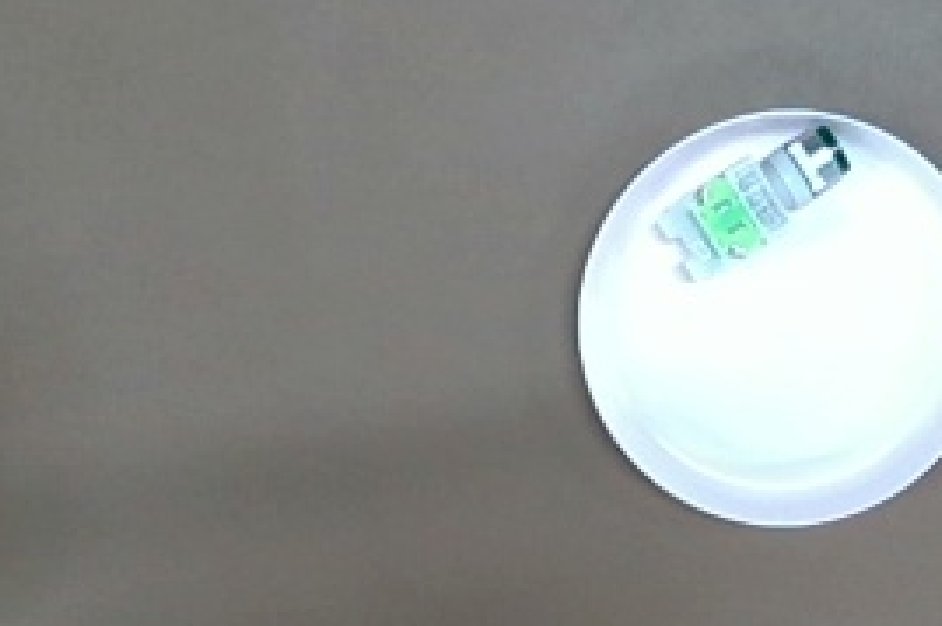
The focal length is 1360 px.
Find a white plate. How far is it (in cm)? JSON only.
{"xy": [782, 389], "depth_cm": 61.8}
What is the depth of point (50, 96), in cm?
60.5
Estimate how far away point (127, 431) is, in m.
0.632
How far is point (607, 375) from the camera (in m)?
0.610
